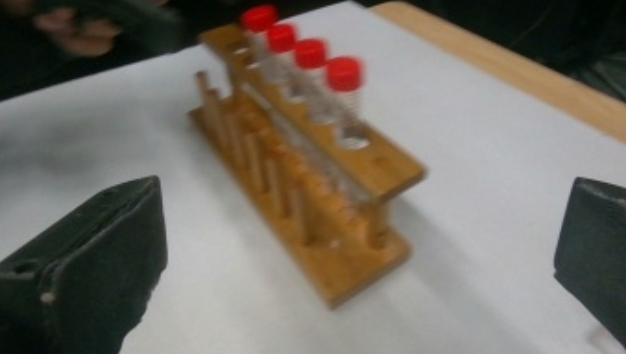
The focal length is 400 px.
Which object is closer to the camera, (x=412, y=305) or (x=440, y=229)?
(x=412, y=305)

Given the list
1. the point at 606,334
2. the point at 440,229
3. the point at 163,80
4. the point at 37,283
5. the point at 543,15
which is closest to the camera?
the point at 37,283

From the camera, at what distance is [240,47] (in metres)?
0.338

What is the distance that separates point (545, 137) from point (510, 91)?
77mm

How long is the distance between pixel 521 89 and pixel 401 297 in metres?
0.322

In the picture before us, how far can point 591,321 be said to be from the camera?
0.239 m

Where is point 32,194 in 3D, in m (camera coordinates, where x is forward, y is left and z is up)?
(0.339, 0.235, -0.015)

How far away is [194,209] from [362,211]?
0.134m

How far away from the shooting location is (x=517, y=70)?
0.482 meters

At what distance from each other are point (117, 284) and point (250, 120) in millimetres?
315

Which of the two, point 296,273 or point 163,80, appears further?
point 163,80

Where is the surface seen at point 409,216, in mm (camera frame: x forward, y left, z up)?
(304, -73, -30)

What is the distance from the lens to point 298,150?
0.308 metres

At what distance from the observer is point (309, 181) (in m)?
0.313

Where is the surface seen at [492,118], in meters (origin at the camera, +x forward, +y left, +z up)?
(0.382, -0.173, 0.056)

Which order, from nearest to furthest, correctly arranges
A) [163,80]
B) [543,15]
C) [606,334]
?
[606,334] → [163,80] → [543,15]

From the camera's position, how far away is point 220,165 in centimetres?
35.5

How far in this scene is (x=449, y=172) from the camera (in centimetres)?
33.5

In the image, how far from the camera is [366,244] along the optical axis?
269 millimetres

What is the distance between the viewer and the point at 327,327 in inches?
9.68

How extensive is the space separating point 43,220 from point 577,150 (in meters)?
0.448

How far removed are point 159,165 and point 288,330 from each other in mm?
196

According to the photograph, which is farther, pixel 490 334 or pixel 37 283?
pixel 490 334
